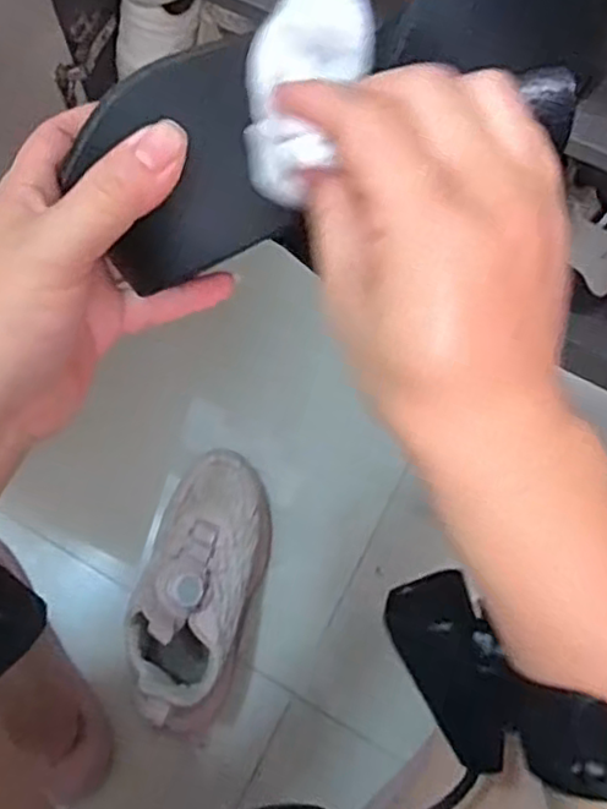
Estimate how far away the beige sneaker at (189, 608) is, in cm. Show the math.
Edges: (239, 455), (154, 726)
Physical size parallel to the image plane ~ 26.1 cm
Size in the image = sqrt((239 - 154)**2 + (726 - 455)**2) = 284 px
Focal length ~ 770 px
Depth = focal length * physical size / size in the image = 770 * 26.1 / 284 = 70.8 cm
